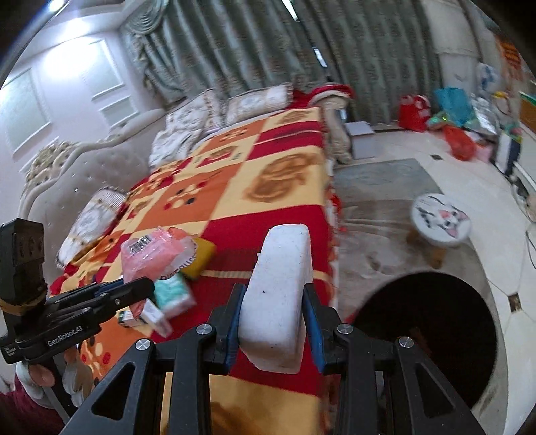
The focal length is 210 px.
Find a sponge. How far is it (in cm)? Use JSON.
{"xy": [270, 324], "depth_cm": 8.6}
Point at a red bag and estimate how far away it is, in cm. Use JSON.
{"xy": [414, 115], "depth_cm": 128.0}
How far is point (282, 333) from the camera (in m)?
0.08
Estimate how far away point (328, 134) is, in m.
1.17
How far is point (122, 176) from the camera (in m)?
1.29
